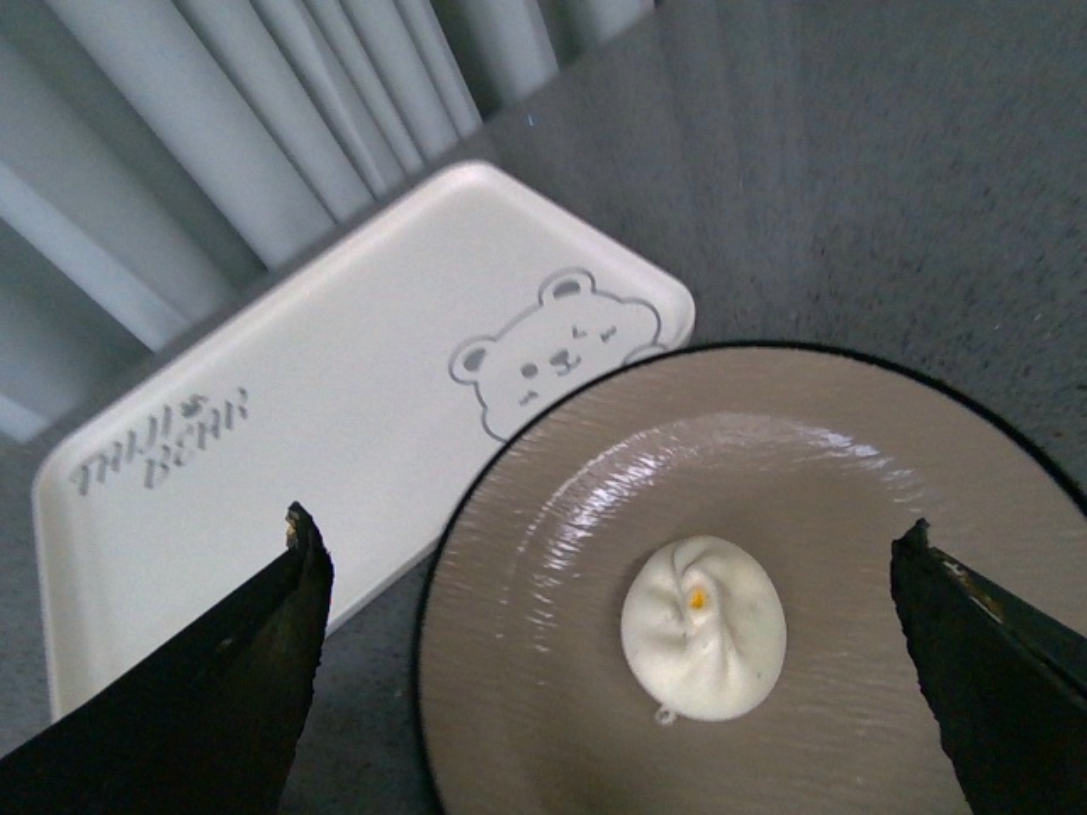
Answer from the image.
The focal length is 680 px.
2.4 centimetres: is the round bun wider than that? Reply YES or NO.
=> YES
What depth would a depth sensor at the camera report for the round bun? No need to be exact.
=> 21 centimetres
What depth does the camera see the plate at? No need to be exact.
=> 25 centimetres
